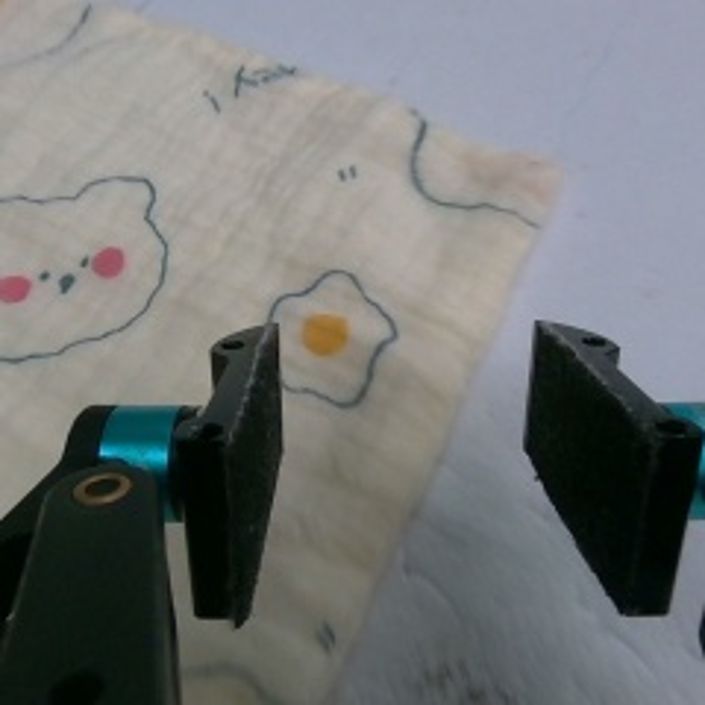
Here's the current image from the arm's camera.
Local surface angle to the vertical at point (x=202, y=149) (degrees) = 90
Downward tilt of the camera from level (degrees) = 61
